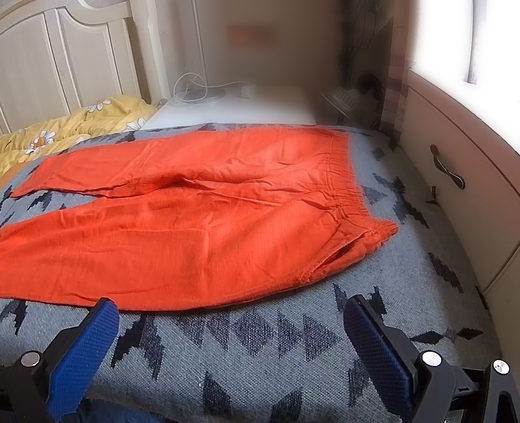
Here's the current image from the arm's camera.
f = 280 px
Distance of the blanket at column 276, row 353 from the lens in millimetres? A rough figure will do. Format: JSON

{"estimate_mm": 249}

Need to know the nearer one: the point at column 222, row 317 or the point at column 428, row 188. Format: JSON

{"estimate": "point at column 222, row 317"}

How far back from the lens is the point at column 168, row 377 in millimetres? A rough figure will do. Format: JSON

{"estimate_mm": 227}

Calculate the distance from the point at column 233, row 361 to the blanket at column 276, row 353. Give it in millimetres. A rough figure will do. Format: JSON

{"estimate_mm": 42}

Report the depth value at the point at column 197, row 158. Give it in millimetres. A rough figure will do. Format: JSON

{"estimate_mm": 533}

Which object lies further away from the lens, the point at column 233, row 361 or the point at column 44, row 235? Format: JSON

{"estimate": "point at column 44, row 235"}

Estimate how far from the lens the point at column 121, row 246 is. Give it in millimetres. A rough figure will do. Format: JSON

{"estimate_mm": 351}

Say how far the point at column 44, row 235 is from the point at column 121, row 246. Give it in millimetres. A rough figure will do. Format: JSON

{"estimate_mm": 160}

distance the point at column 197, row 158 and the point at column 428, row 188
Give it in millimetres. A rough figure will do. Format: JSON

{"estimate_mm": 454}

